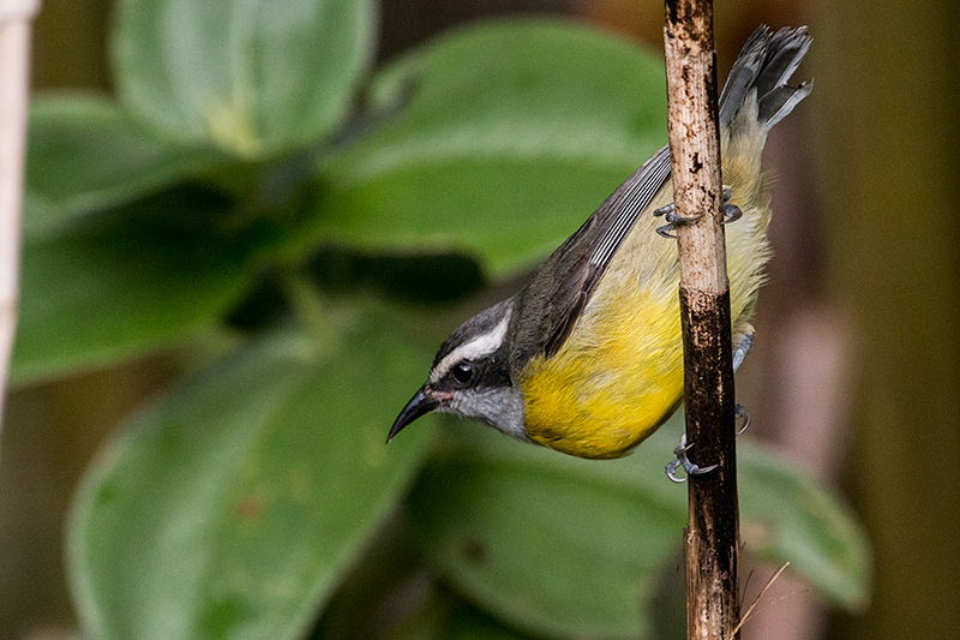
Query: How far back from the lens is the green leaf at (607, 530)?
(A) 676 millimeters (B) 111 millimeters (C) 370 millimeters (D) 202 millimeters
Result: C
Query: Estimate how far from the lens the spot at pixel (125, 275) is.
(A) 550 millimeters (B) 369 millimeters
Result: B
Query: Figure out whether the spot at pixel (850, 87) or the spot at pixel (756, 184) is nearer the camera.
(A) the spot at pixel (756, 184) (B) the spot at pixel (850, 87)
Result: A
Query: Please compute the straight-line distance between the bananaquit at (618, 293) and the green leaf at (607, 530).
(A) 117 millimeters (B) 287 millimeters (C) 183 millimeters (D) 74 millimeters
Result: A
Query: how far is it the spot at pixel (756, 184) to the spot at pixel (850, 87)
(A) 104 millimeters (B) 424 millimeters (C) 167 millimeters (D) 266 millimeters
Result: C
